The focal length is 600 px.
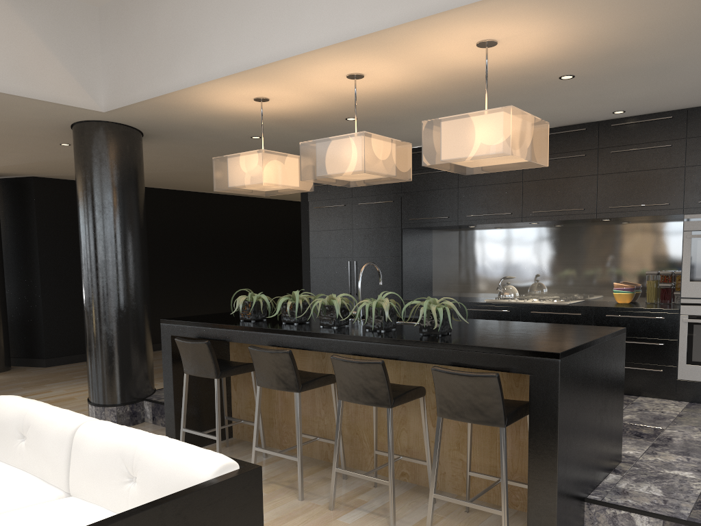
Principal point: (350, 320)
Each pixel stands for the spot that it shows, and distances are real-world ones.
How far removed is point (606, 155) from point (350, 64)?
2.88 metres

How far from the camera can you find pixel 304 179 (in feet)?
13.3

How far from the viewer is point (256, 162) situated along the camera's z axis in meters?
4.32

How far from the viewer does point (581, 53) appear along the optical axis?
367 centimetres

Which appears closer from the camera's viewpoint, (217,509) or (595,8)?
(217,509)

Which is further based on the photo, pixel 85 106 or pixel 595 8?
pixel 85 106

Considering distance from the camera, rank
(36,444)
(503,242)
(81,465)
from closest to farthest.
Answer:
(81,465), (36,444), (503,242)

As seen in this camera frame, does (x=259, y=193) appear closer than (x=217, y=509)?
No

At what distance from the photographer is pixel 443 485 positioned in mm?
3933

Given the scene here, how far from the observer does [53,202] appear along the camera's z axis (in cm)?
877

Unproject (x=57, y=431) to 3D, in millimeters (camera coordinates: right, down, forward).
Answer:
(-1359, 512, 2807)

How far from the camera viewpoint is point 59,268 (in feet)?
29.1

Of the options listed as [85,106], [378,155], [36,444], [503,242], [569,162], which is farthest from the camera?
[503,242]

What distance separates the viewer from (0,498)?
2629 millimetres

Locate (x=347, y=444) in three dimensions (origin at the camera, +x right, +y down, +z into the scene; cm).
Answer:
(-2, 90, 441)

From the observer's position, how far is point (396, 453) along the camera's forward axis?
4.14 metres

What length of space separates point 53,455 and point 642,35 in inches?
149

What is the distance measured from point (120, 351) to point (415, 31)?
3772 millimetres

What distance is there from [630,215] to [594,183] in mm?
439

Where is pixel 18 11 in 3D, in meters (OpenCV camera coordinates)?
(-2.41, -2.25, 4.39)

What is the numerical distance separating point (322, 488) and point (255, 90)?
2847mm

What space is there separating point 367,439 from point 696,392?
3.03m

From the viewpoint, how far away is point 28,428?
9.83 feet
